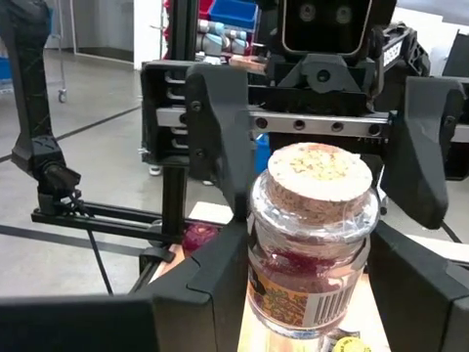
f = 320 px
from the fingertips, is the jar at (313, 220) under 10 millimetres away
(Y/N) N
